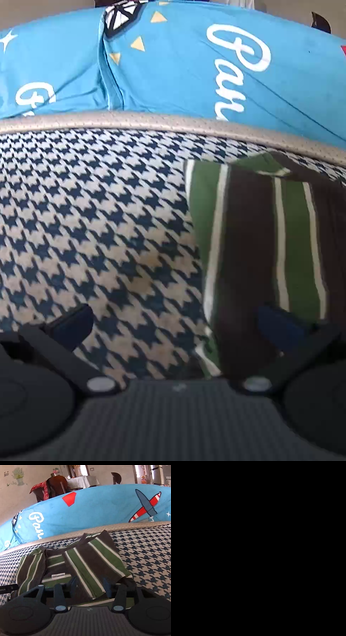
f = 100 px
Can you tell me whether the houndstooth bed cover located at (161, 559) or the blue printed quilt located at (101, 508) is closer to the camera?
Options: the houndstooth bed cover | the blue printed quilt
the houndstooth bed cover
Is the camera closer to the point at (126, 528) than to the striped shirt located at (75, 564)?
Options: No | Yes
No
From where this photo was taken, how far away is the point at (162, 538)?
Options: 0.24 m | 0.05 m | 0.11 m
0.24 m
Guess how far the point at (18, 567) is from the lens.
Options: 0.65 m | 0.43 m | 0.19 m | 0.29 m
0.29 m
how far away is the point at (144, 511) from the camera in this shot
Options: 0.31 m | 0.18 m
0.31 m
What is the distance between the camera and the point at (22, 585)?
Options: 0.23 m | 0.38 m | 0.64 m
0.23 m
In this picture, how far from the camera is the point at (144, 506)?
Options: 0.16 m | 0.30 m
0.30 m
